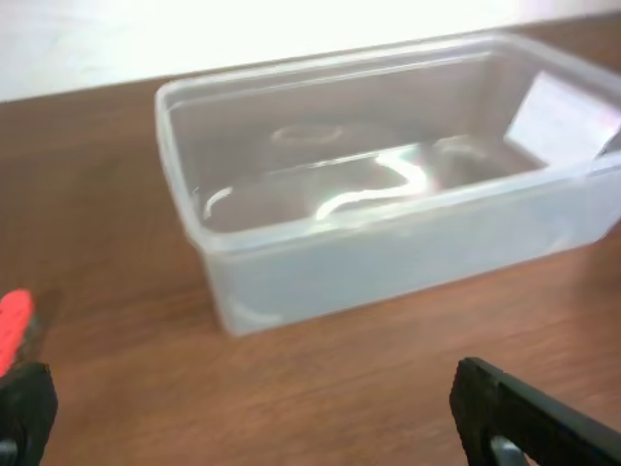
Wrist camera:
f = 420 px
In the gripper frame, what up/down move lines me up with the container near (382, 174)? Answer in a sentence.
You'd move 2.0 in down.

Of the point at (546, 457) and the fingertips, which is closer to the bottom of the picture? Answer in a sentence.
The point at (546, 457) is nearer the bottom of the picture than the fingertips.

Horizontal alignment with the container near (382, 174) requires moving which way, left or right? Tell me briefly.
Right, as far as I can tell.

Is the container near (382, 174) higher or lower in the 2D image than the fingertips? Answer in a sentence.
The container near (382, 174) is higher in the 2D image.

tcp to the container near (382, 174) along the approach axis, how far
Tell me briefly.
Approx. 12.1 in.

